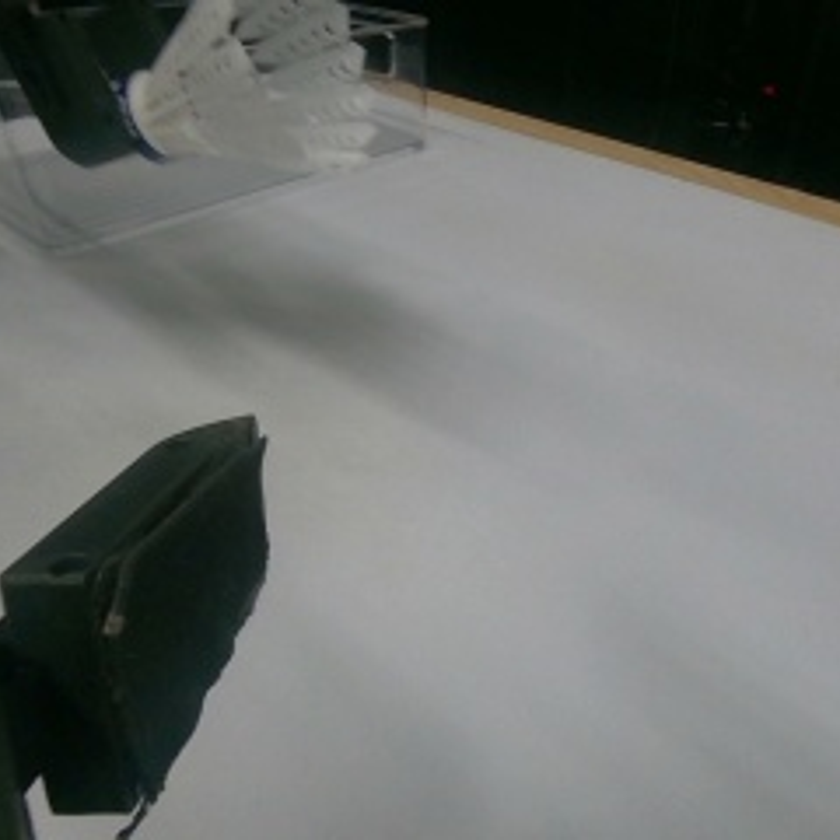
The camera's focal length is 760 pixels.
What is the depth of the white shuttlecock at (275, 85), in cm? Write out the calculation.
Actual span ≈ 6.8 cm
Opposite edges: (127, 85), (365, 85)
Span in pixels = 365 - 127 = 238 px
Depth = focal length × actual span / span in pixels = 760 × 6.8 / 238 = 21.7 cm
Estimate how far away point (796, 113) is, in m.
1.576
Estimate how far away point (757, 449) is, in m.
0.257
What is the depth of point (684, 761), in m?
0.166
